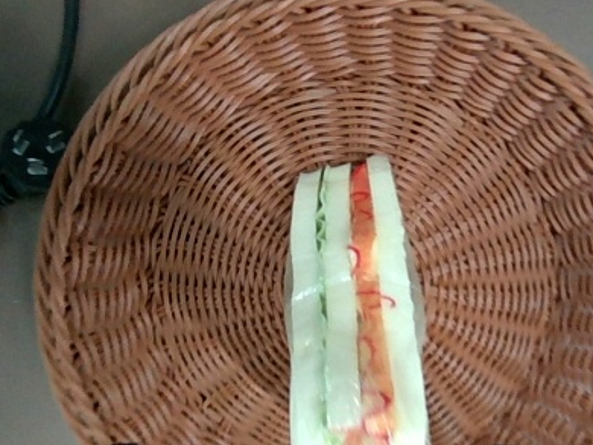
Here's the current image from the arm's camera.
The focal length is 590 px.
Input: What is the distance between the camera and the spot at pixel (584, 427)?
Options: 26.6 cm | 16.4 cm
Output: 26.6 cm
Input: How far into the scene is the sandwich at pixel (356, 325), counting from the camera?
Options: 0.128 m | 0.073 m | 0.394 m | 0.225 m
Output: 0.225 m
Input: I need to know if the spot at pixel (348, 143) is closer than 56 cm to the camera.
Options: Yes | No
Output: Yes
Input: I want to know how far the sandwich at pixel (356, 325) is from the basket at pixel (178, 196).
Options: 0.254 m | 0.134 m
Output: 0.134 m
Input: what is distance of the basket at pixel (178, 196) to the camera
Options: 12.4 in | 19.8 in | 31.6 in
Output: 12.4 in
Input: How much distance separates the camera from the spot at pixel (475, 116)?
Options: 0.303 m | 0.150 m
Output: 0.303 m
